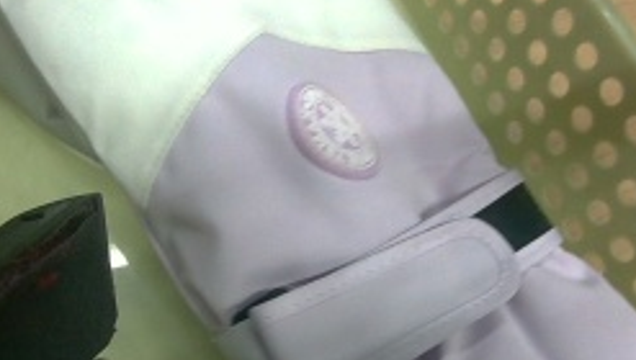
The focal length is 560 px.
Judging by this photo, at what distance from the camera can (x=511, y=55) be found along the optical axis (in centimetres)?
21.1

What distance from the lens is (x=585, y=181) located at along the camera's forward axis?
0.630 ft

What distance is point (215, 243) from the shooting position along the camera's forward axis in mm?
132

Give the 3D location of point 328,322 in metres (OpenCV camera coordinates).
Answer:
(0.002, 0.032, 0.122)

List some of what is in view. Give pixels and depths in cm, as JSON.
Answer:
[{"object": "basket wall", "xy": [590, 83], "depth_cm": 18.4}, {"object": "glove", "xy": [305, 147], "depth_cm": 13.8}]

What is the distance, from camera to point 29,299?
0.06 meters

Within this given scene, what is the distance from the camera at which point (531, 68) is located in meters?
0.20

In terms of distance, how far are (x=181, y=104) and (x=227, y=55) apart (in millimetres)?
18

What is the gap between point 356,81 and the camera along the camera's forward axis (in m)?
0.16

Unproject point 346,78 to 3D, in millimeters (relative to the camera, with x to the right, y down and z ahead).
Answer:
(8, -28, 157)

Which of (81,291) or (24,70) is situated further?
(24,70)

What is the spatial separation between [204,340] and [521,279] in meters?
0.11

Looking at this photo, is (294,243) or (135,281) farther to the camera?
(135,281)

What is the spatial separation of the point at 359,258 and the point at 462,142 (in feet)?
0.18

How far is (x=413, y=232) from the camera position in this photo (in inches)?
5.54

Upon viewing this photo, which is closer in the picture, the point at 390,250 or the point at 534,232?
the point at 390,250

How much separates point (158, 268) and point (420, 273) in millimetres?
103

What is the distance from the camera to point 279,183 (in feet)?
0.44
